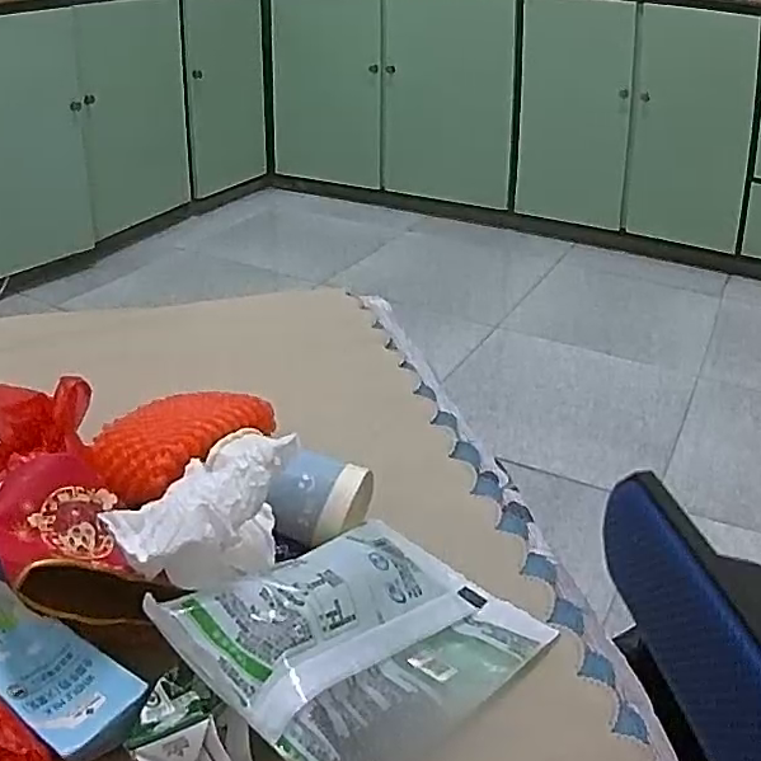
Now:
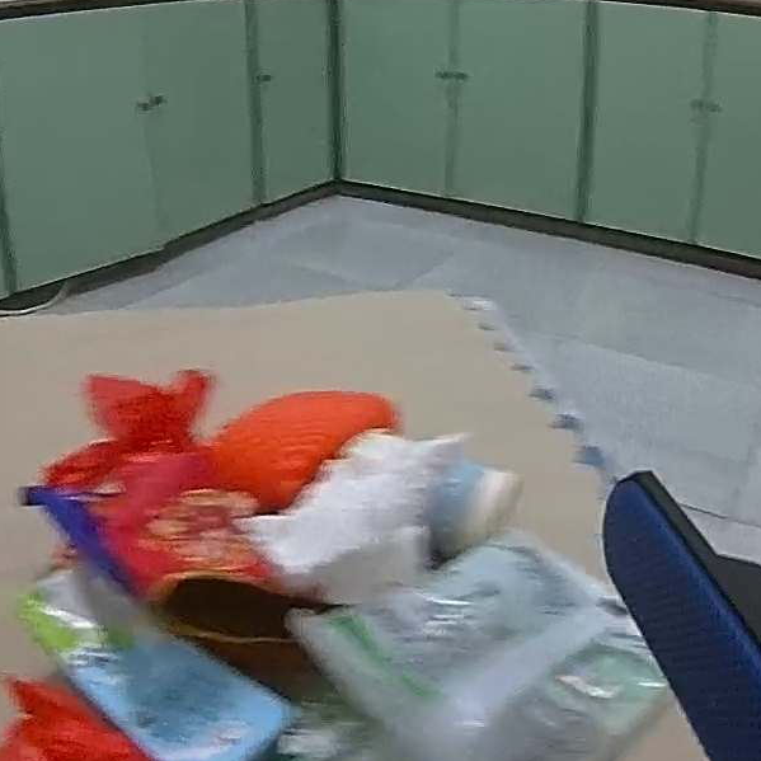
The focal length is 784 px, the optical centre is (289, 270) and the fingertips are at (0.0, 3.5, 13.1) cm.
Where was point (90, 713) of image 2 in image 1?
out of view
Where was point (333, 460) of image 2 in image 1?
[199, 458]
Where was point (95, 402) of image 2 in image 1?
out of view
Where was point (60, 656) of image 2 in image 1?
out of view
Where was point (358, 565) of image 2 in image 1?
[201, 555]
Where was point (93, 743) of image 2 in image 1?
out of view
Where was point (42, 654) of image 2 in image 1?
out of view
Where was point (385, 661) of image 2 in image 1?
[230, 642]
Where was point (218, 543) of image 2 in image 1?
[83, 534]
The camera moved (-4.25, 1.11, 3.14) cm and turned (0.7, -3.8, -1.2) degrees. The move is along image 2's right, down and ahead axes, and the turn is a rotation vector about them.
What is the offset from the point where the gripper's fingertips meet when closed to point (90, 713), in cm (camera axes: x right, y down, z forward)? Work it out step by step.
Same point in image 1: out of view, so can't triangulate
Depth ≈ 23.6 cm
Right of the camera ≈ -6.9 cm
Down from the camera ≈ 15.5 cm
From the fingertips = (right, down, depth) − fingertips = (-6.9, 15.5, 23.6) − (0.0, 3.5, 13.1) = (-6.9, 12.0, 10.5) cm
Between the fingers? no
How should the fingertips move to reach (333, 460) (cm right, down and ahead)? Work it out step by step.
Same point in image 1: (199, 458)
Lens distortion: small
Corrected for the turn = (199, 458) rotated by (-0.7, 3.8, 1.2) degrees = (247, 466)
Parallax in x = 247 − 333 = -86 px
Pixels from centre = 247 − 289 = -42 px
Depth = (focal length × move right − pixels from centre × move ahead) / parallax = (784 × (-4.25) − (-42) × 3.14) / (-86) = (-3332 − (-131.88)) / (-86) = -3200.12 / (-86) = 37.2 cm
Right of the camera ≈ 2.1 cm
Down from the camera ≈ 9.2 cm
From the fingertips = (right, down, depth) − fingertips = (2.1, 9.2, 37.2) − (0.0, 3.5, 13.1) = (2.1, 5.7, 24.1) cm
Between the fingers? no
